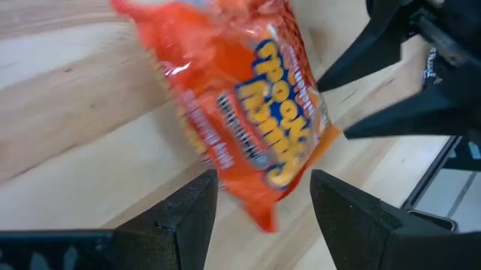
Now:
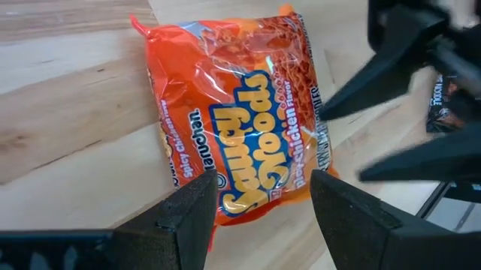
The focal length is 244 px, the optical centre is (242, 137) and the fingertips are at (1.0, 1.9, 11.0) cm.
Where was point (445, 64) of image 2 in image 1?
[425, 34]
